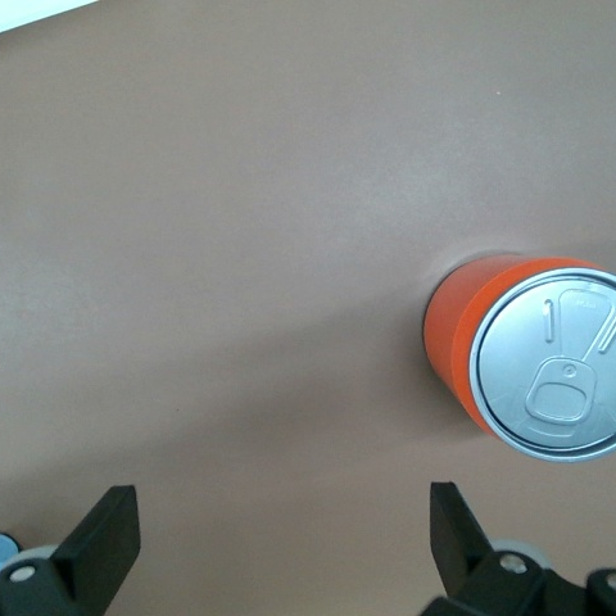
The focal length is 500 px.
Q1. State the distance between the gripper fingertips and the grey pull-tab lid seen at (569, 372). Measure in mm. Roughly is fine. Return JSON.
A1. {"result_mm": 335}

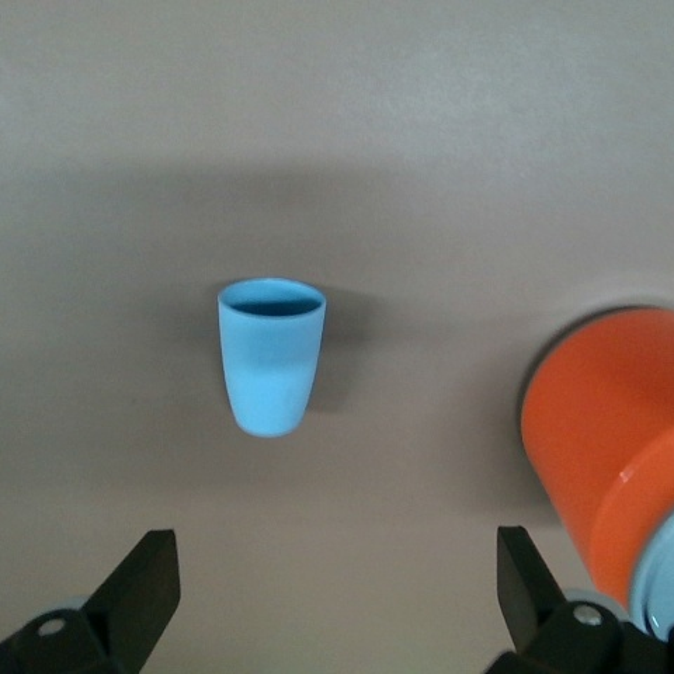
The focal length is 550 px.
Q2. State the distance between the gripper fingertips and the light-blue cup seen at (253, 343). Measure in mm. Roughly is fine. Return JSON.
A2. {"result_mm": 234}

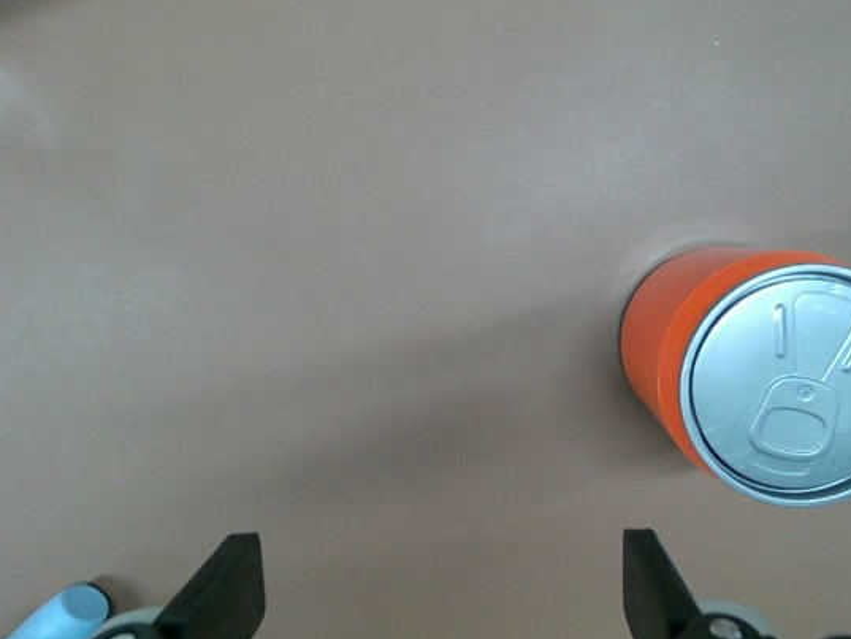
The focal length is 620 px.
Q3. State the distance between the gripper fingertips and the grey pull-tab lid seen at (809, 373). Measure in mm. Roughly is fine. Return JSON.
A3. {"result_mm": 336}

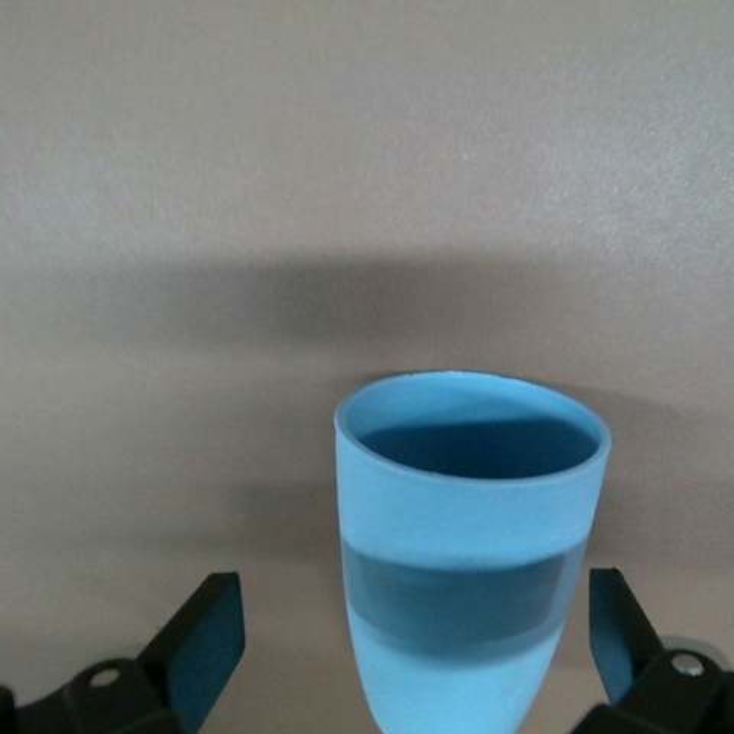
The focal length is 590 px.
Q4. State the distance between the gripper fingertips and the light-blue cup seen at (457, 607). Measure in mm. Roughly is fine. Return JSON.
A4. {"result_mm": 15}

